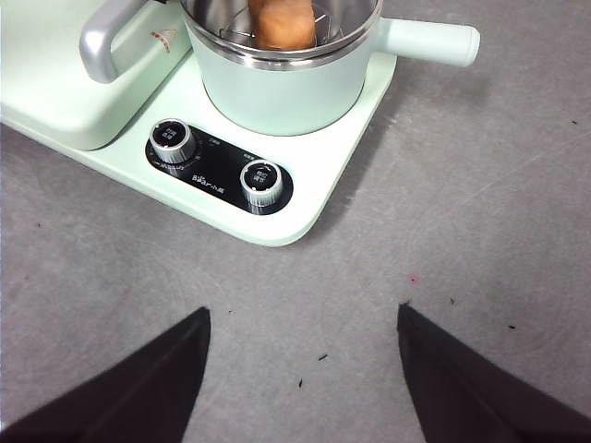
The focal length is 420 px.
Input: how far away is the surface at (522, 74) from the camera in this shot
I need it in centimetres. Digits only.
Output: 47.6
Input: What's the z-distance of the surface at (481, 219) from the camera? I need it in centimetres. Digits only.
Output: 40.1
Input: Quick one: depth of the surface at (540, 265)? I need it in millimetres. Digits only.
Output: 383
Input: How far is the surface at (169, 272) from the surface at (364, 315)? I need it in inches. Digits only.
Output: 6.9
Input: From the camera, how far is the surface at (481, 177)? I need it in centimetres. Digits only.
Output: 42.0
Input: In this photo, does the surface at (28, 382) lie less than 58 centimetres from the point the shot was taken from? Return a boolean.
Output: true
